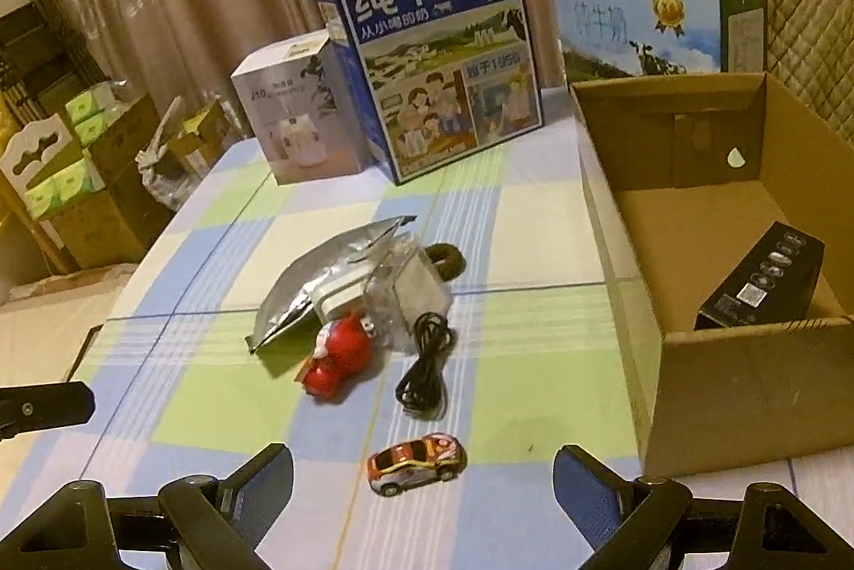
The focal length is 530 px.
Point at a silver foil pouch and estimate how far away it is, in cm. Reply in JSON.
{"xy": [316, 276], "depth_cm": 46.4}
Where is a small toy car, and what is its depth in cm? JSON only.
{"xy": [416, 462], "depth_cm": 34.3}
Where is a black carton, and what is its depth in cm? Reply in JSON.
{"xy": [762, 278], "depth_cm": 29.2}
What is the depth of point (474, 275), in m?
0.494
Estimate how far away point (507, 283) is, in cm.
47.6
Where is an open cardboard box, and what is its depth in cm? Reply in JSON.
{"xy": [774, 381], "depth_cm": 22.9}
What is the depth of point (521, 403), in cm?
38.0
